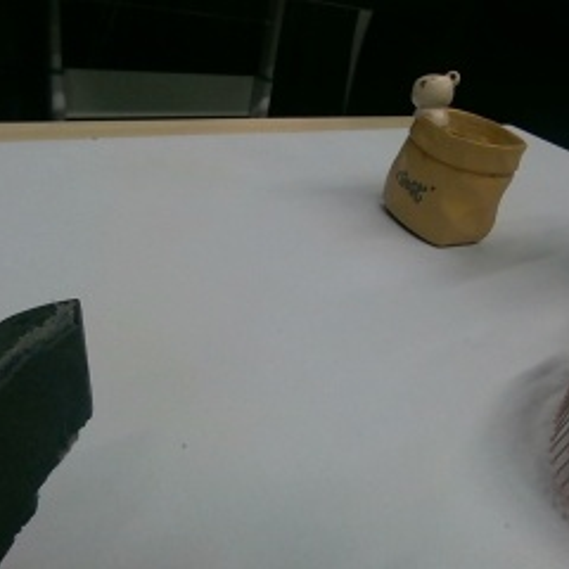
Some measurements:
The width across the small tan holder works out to 74 millimeters.
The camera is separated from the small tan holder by 330 millimeters.
